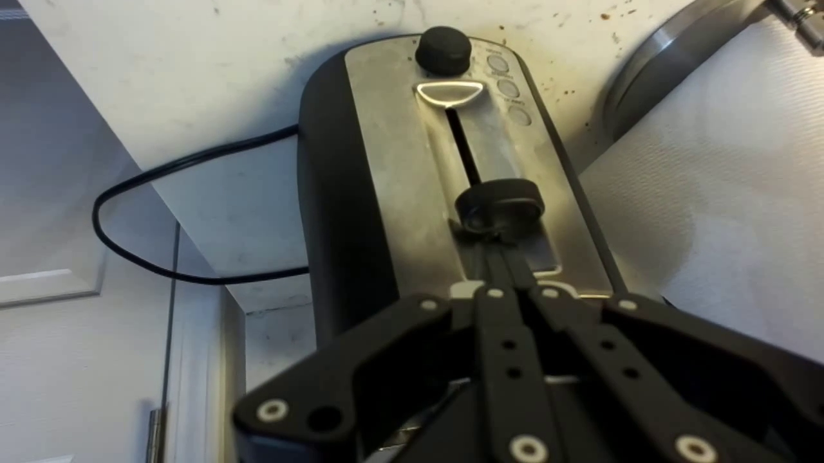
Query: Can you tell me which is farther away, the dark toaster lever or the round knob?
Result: the round knob
